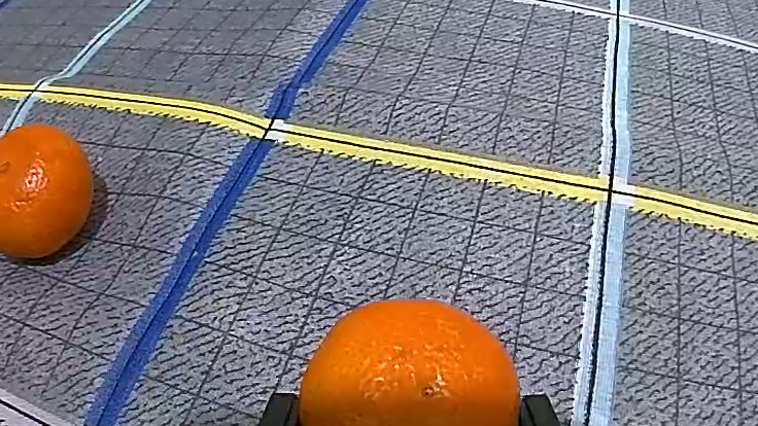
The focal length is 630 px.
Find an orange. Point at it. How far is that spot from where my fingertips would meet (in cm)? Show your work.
Where the fingertips would meet: at (410, 423), depth ~ 12.9 cm
Orange: at (408, 406), depth ~ 9.8 cm
Forward = object depth - fingertip depth = 9.8 - 12.9 = -3.1 cm
Right of the fingertips ~ -0.1 cm
Down from the fingertips ~ -1.1 cm
Straight-line distance = sqrt(forward**2 + right**2 + down**2) = sqrt((-3.1)**2 + (-0.1)**2 + (-1.1)**2) = 3.3 cm
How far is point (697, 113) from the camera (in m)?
0.19
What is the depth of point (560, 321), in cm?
14.4
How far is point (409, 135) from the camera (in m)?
0.19
